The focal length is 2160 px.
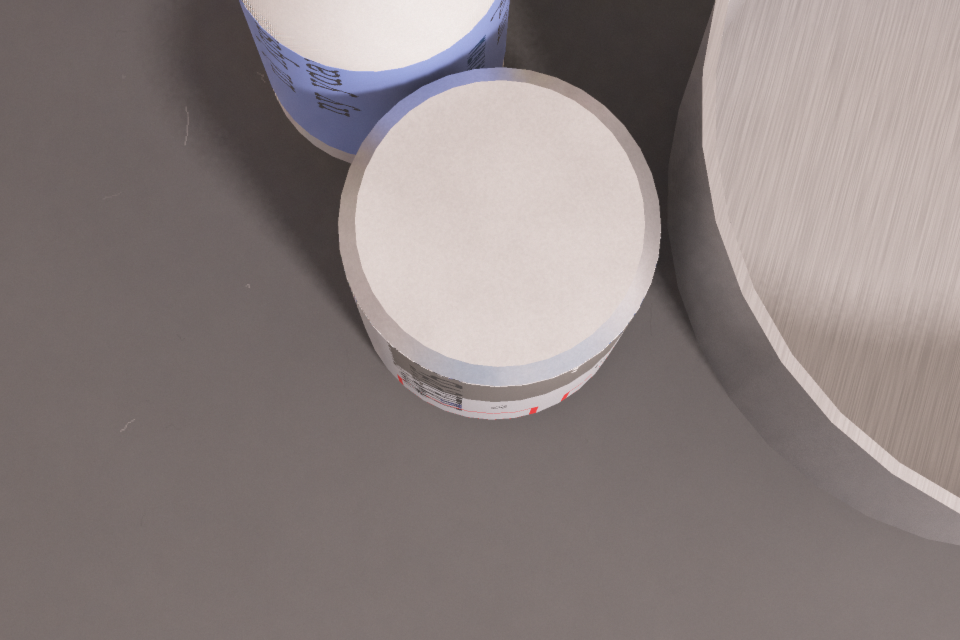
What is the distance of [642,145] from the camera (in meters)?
0.607

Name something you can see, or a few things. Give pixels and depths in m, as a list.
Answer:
- can (498,239): 0.492 m

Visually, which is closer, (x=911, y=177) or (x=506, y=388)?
(x=506, y=388)

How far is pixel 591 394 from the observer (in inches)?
23.54

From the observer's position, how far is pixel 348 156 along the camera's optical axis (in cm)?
59.6

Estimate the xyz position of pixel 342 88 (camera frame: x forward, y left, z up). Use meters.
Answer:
(0.510, 0.032, 0.055)

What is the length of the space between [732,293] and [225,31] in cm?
18.6

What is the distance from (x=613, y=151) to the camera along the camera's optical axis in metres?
0.494

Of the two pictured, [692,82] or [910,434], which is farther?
[910,434]

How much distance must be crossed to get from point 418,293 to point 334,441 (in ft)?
0.380

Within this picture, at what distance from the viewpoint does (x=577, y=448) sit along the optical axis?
0.596 metres

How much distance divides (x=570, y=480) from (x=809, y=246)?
93mm

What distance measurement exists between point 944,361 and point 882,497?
76 millimetres

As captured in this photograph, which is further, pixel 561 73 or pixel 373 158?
pixel 561 73

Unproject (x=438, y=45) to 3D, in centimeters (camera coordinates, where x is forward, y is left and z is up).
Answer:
(48.4, 0.9, 6.1)

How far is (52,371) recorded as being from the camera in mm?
597

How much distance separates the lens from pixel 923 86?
605 millimetres

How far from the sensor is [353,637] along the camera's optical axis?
589 millimetres
